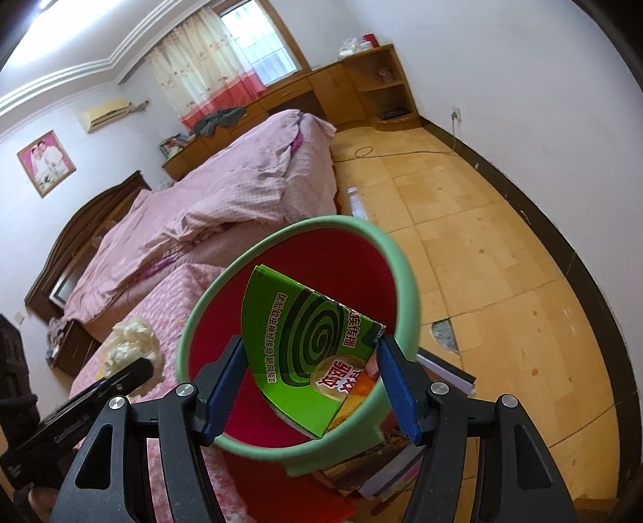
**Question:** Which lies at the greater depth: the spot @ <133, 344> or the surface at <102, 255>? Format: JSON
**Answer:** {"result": "surface at <102, 255>"}

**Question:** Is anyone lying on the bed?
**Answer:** No, nobody is on it.

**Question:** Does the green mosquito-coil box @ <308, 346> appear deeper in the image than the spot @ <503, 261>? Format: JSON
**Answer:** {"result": false}

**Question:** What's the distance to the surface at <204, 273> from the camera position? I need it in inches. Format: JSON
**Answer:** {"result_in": 18.9}

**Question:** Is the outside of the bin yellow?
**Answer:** No, the outside of the bin is pale green.

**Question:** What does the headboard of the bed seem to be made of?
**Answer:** It seems to be made of dark brown wood.

